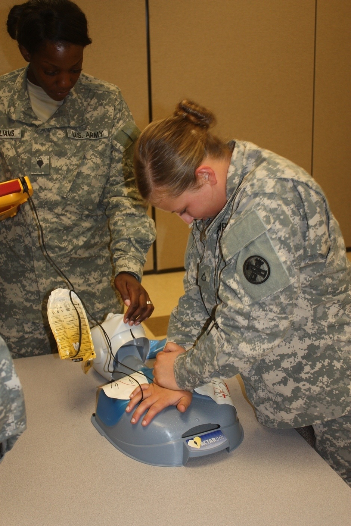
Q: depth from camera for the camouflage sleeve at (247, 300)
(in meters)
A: 1.78
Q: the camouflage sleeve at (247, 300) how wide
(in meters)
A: 0.19
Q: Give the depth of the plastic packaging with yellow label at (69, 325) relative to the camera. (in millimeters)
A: 2076
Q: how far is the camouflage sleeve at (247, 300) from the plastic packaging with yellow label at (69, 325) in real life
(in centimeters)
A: 55
